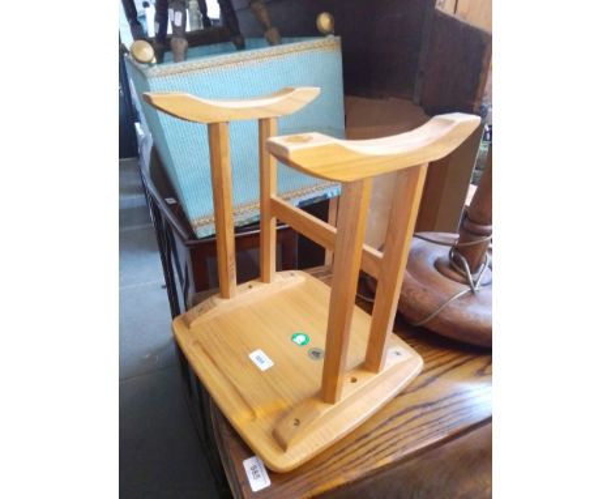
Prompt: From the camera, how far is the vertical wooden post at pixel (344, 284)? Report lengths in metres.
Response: Approx. 0.728 m.

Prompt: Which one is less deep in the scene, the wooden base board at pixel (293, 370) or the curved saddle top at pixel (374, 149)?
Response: The curved saddle top.

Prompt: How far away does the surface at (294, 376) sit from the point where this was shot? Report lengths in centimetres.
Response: Approx. 89.4 cm.

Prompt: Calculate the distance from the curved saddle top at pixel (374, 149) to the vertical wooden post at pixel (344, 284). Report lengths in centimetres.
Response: Approx. 20.1 cm.

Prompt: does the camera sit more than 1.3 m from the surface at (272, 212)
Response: No.

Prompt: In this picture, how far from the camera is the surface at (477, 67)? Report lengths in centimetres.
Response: Approx. 91.2 cm.

